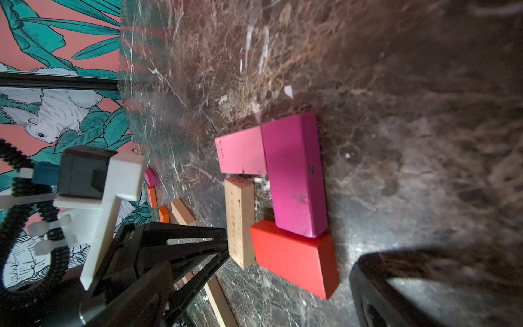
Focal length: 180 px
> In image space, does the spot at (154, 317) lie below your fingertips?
yes
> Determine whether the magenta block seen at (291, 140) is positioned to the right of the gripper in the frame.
yes
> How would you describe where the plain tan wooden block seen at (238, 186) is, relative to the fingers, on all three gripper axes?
0.7 inches to the left / 0.5 inches up / 2.3 inches forward
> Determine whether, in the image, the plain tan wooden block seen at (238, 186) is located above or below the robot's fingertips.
above
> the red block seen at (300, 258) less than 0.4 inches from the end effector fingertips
no
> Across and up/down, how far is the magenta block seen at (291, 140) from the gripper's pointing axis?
0.6 inches to the right / 2.3 inches up
